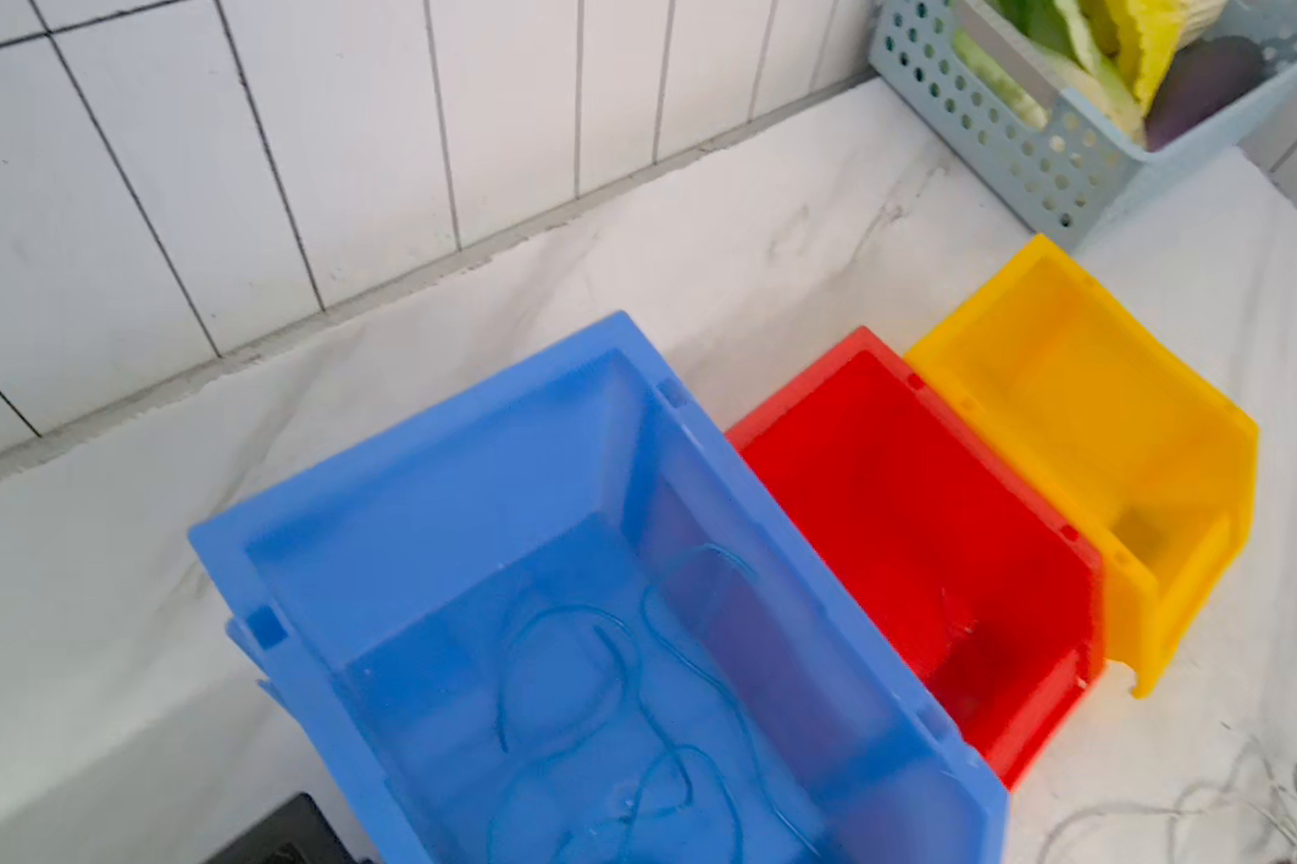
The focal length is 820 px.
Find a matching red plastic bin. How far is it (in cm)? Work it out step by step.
Pixel: (973, 574)
Edges: (809, 367), (1075, 700)
Apparent size = √((1075 - 809)² + (700 - 367)²) = 426 px
Actual size ≈ 17.8 cm
Depth = focal length × actual size / apparent size = 820 × 17.8 / 426 = 34.3 cm
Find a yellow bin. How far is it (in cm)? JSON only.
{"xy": [1062, 381], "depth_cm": 42.8}
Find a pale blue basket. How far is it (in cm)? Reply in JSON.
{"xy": [1070, 172], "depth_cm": 47.4}
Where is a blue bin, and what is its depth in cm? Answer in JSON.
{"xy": [680, 808], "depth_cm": 33.4}
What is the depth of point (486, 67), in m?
0.356
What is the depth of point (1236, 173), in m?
0.597
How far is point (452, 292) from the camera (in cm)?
41.3
